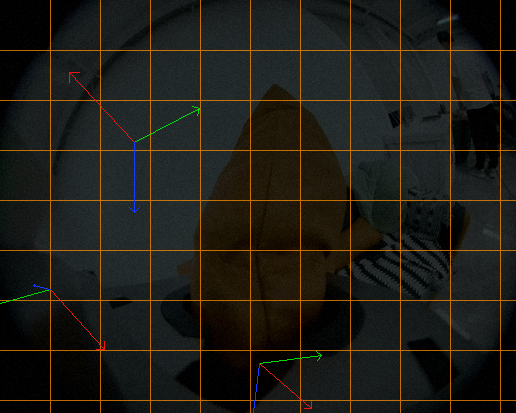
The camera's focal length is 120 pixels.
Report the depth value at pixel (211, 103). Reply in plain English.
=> The camera is separated from pixel (211, 103) by 20.1 inches.
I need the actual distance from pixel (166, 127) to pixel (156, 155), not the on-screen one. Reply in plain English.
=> From pixel (166, 127) to pixel (156, 155) it is 6.5 inches.
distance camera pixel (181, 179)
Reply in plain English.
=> The camera sees pixel (181, 179) at a depth of 23.0 inches.
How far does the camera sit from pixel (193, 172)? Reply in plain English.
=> The distance between the lens and pixel (193, 172) is 23.0 inches.
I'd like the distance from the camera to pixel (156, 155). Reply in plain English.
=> From the viewpoint of this photo, pixel (156, 155) is 21.0 inches away.
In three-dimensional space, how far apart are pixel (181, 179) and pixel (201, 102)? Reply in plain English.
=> The vector from pixel (181, 179) to pixel (201, 102) has a length of 17.3 inches.
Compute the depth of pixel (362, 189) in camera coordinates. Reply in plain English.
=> The photo places pixel (362, 189) at a depth of 23.1 inches.
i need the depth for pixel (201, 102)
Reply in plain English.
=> Pixel (201, 102) sits 19.7 inches from the camera.
